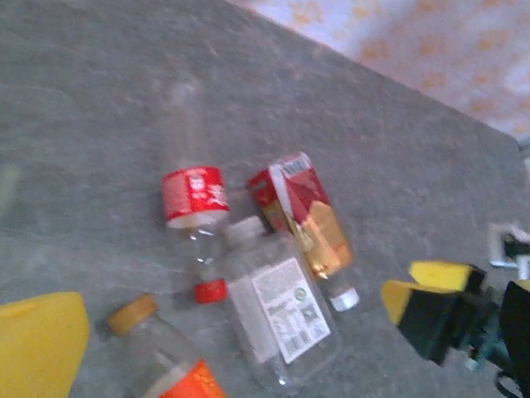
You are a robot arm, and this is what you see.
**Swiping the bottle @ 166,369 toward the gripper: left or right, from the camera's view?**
right

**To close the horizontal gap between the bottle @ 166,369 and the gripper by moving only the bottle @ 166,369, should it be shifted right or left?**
right

